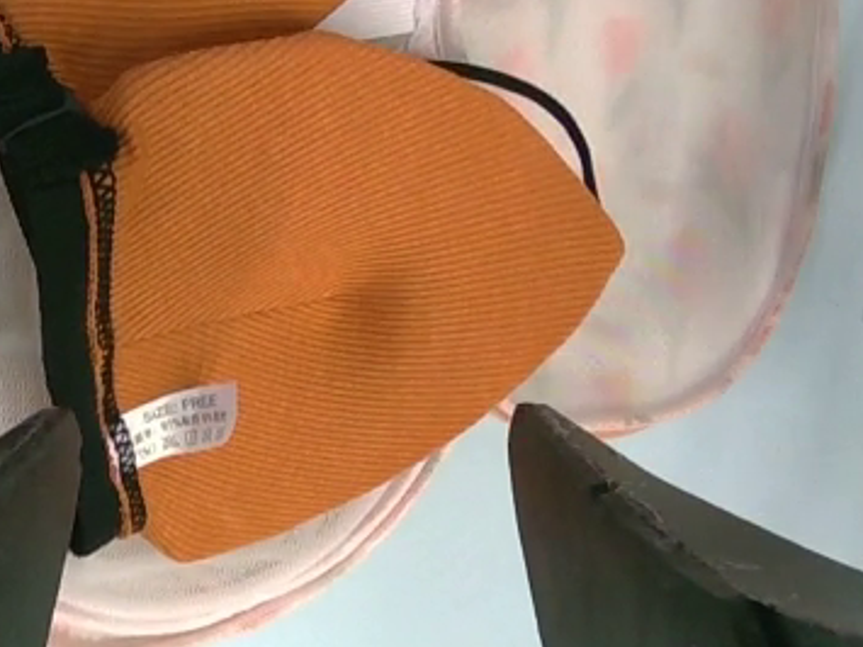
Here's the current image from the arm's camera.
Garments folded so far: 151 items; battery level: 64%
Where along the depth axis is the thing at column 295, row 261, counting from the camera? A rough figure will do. about 20cm
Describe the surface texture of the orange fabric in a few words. Fine ribbed lines
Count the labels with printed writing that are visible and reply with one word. One
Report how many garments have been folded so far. 151 items
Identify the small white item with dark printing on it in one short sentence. It is a sewn-in fabric size label.
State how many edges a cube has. Twelve edges
